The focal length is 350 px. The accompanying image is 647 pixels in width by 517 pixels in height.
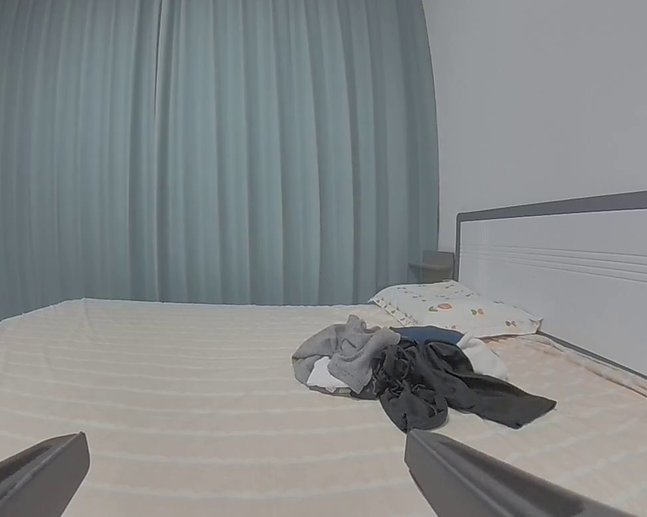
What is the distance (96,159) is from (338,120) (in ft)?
5.015

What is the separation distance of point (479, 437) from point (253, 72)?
208.1cm

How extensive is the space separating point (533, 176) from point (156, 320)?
5.024 feet

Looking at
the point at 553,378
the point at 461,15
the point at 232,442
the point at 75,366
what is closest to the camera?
the point at 232,442

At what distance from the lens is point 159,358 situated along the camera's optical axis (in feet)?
2.750

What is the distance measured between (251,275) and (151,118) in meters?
1.158

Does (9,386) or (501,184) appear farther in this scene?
(501,184)

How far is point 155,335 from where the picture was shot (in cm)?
105.1

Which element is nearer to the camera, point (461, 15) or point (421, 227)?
point (461, 15)

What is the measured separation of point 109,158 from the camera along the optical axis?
1.846 meters

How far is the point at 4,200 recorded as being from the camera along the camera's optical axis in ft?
5.785

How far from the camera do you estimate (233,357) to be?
2.992 feet

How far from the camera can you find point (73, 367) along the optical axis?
0.696m

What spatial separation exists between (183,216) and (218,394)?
1.488 meters

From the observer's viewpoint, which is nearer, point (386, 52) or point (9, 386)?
point (9, 386)

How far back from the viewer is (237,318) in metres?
1.380

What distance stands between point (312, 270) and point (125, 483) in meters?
1.687

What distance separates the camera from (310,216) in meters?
2.001

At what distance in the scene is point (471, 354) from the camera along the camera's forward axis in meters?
0.792

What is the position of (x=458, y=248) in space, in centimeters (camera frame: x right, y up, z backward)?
(68.7, 5.0, -175.6)

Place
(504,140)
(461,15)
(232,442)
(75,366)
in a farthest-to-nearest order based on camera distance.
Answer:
(461,15), (504,140), (75,366), (232,442)

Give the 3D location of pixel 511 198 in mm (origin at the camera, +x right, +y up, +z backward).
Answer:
(768, 239, -1355)

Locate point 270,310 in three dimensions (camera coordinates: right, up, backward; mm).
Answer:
(-239, -240, -1563)
